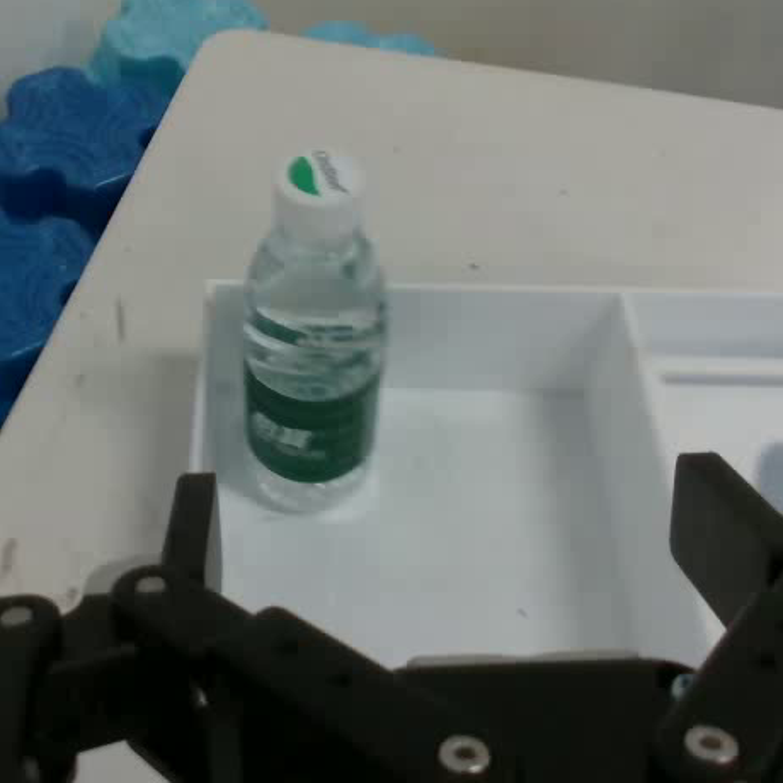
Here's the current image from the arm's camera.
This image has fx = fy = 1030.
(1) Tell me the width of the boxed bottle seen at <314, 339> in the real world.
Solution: 5.8 centimetres
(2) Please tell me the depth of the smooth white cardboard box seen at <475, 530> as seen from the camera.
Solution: 48.1 centimetres
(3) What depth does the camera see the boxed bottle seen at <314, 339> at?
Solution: 39.5 centimetres
